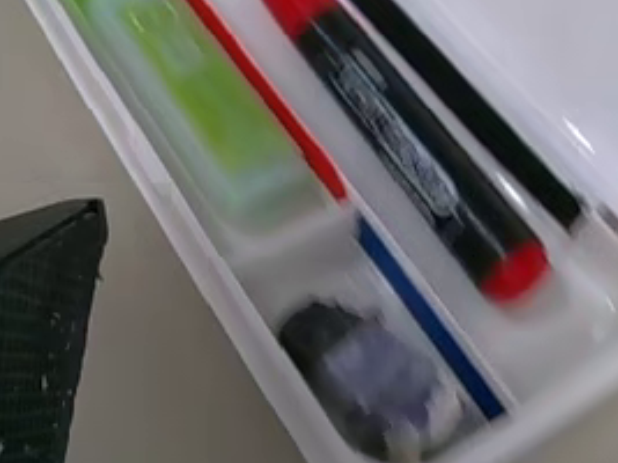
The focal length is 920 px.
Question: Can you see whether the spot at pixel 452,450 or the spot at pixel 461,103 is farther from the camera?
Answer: The spot at pixel 461,103.

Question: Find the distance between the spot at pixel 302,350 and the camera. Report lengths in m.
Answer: 0.190m.

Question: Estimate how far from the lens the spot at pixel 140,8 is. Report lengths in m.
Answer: 0.243m.

